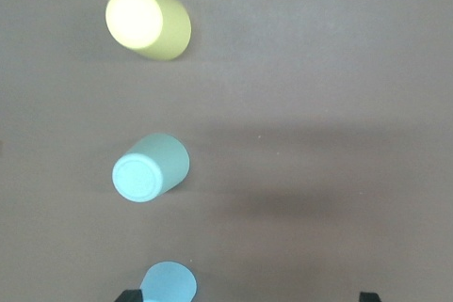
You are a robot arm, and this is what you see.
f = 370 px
- If the photo is trimmed a little at a time from the top, which of the light blue cup near x=154, y=166 or the yellow cup near x=150, y=23 gets cut off first?
- The yellow cup
- Which side of the frame, left or right, is free of the light blue cup near x=154, y=166?
- Right
- If this photo were cropped to just its right half, would most of the yellow cup near x=150, y=23 survive the crop?
- No
- Scanning upward from the bottom edge of the image, which of the light blue cup near x=154, y=166 or the yellow cup near x=150, y=23 do you hit last?
- The yellow cup
